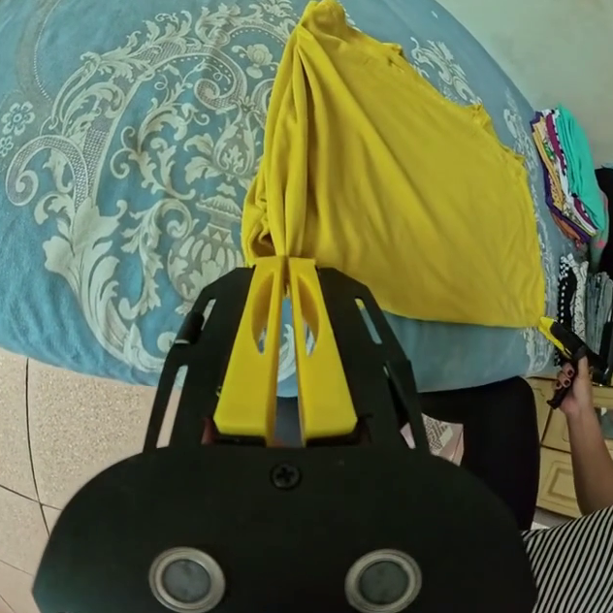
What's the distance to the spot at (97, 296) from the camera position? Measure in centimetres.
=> Roughly 25.7 cm.
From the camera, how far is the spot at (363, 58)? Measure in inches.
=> Roughly 15.3 in.
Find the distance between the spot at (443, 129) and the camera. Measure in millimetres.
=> Roughly 521 mm.
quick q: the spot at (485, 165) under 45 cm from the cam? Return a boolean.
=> False
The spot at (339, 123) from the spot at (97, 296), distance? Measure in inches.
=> Roughly 16.9 in.
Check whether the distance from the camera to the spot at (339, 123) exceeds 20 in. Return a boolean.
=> False
